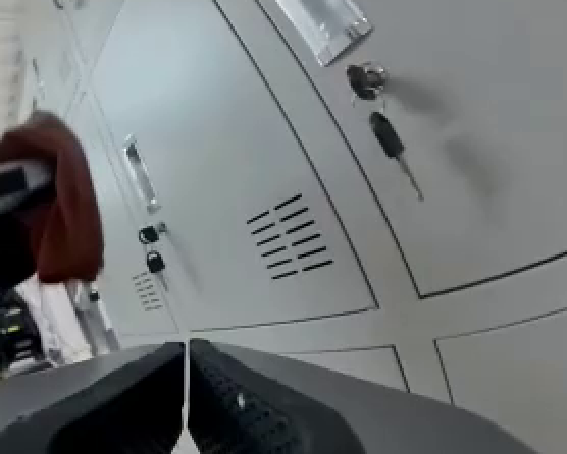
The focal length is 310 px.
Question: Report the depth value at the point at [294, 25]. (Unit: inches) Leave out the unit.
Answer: 7.8

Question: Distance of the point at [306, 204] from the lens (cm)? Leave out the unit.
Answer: 23.8

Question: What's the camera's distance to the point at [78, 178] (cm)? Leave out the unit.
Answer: 17.3

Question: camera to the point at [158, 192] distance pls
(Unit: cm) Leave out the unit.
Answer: 34.2

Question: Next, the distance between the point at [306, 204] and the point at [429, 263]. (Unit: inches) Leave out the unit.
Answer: 3.6

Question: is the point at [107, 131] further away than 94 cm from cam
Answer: Nope

